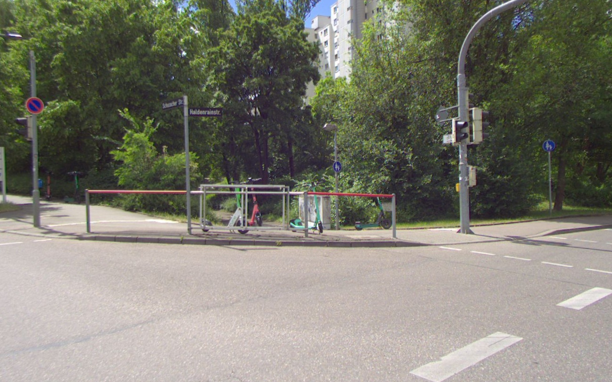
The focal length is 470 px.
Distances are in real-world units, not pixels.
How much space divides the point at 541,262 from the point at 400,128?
521 inches

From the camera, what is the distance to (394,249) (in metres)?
9.47

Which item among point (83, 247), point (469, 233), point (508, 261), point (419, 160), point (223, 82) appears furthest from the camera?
point (223, 82)

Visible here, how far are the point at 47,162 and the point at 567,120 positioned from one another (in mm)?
24904

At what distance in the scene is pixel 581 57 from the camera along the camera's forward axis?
21.8 m

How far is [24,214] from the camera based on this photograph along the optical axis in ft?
46.7

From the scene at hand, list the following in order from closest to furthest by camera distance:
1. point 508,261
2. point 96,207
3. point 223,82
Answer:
point 508,261 → point 96,207 → point 223,82

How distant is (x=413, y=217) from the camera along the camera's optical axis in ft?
63.0

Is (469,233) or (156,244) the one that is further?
(469,233)

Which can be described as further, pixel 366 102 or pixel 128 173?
pixel 366 102

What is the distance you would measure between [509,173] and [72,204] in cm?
1678

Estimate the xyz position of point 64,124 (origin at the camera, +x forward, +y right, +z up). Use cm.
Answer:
(2101, -1116, 294)

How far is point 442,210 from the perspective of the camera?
68.9ft

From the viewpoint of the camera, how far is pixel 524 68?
17.5 m

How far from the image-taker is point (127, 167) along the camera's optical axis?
18320 mm

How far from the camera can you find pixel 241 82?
97.3 ft

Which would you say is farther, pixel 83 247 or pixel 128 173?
pixel 128 173

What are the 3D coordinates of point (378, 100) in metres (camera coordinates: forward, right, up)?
(20.13, 3.08, 3.73)

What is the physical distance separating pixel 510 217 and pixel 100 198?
16284 mm

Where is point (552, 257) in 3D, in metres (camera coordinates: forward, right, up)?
(8.83, 4.47, -1.16)

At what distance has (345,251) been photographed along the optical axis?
352 inches

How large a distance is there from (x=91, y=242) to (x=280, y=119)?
22.4 meters

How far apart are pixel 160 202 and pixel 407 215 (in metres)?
9.67
